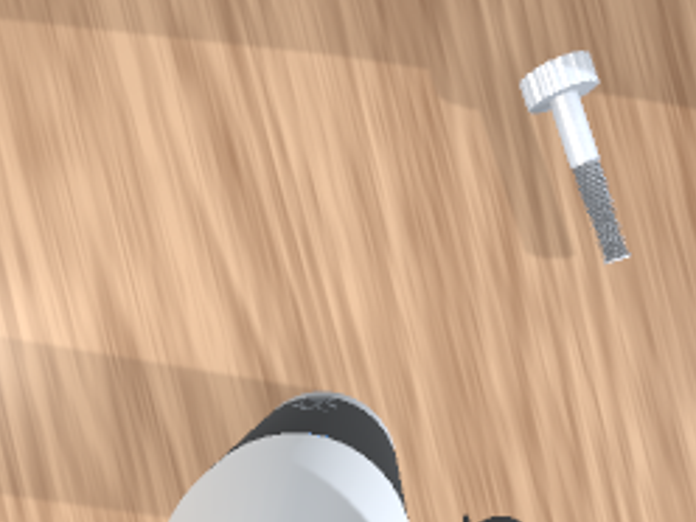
How far back from the lens is the spot at 332,124 in mm? Format: JSON
Answer: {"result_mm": 221}
What depth would a depth sensor at the camera report for the spot at 310,4 in mm? Format: JSON
Answer: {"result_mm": 226}
From the camera, how far is the bolt @ 562,96 in mm? Format: JSON
Answer: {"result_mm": 202}
Say the depth of the spot at 649,242. Give it in mm. Format: JSON
Answer: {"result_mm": 212}
Say the depth of the spot at 439,394. Give it in mm. Format: JSON
Answer: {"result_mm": 210}
